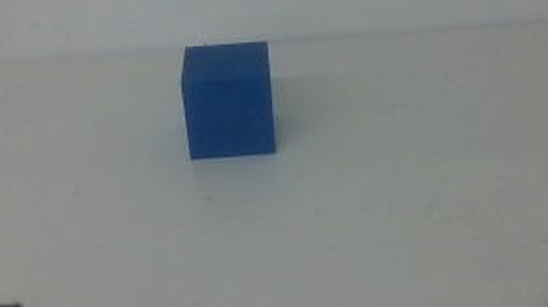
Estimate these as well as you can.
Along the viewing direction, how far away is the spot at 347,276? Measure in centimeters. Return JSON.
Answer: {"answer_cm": 39.2}
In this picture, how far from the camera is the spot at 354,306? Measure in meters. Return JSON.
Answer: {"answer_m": 0.373}
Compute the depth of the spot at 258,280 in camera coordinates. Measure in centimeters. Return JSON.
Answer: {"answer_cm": 39.3}
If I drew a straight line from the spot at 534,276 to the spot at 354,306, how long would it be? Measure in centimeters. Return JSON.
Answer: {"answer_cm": 8.3}
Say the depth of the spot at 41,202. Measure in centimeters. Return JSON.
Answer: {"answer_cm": 46.4}
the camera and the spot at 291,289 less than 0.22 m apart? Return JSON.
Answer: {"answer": false}
